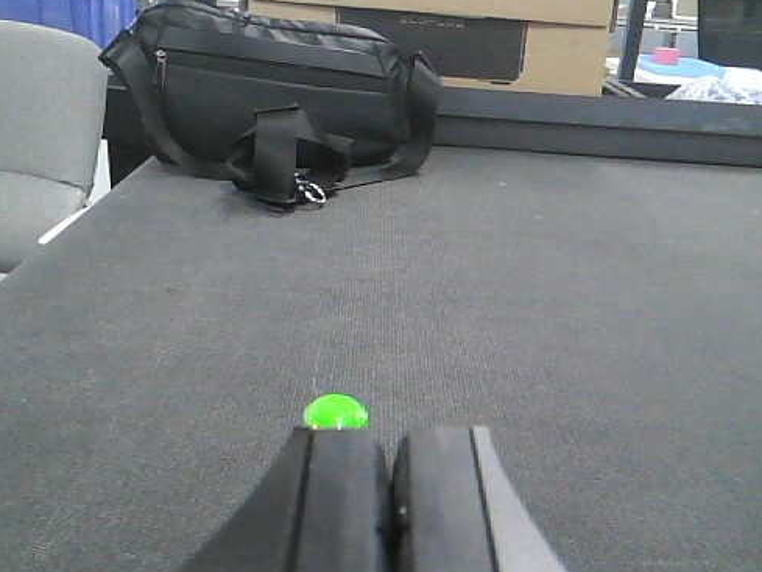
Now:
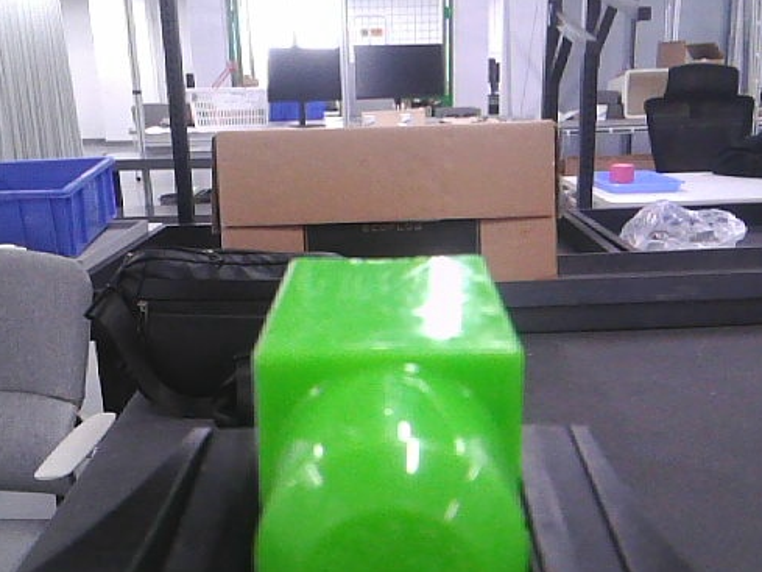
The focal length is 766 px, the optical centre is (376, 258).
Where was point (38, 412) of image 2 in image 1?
[45, 195]
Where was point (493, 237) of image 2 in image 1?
[539, 44]
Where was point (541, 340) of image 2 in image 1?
[576, 159]
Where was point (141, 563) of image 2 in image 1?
on the gripper
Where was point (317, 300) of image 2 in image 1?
moved
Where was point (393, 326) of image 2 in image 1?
moved
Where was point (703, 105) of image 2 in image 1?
[760, 2]
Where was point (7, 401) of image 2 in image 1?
[13, 181]
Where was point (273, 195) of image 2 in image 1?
out of view
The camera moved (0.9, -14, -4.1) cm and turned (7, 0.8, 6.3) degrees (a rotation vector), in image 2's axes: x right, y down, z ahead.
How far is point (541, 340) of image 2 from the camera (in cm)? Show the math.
In image 1: (576, 159)
Lens distortion: small
With the camera's turn undone = (576, 159) rotated by (-7, -0.8, -6.3) degrees = (556, 233)
Shift in y = 233 - 340 = -107 px
Pixels from centre = 233 - 258 = -25 px
Depth = (focal length · move down - pixels from centre · move ahead) / shift = (766 · (-14) - (-25) · (-4.1)) / (-107) = (-10724 - 102.5) / (-107) = -10826.5 / (-107) = 101.2 cm
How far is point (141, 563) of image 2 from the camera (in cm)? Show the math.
In image 1: it moves with the camera, so can't triangulate
Depth ≈ 7.7 cm
